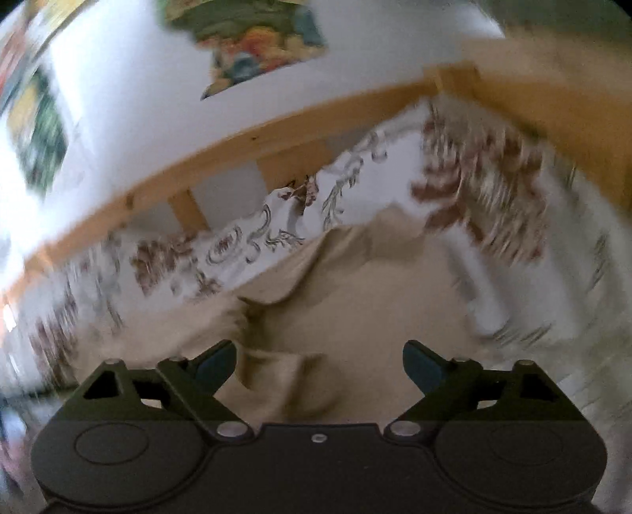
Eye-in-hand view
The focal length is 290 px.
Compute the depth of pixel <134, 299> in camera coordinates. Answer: Around 47.7cm.
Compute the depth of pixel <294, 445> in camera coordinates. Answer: Around 5.1cm.
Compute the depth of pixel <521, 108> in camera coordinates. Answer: Around 27.3cm.
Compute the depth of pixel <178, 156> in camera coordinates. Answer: Around 51.1cm.
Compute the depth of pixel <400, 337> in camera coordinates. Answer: Around 24.3cm.
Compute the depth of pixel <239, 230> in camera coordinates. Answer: Around 51.0cm.
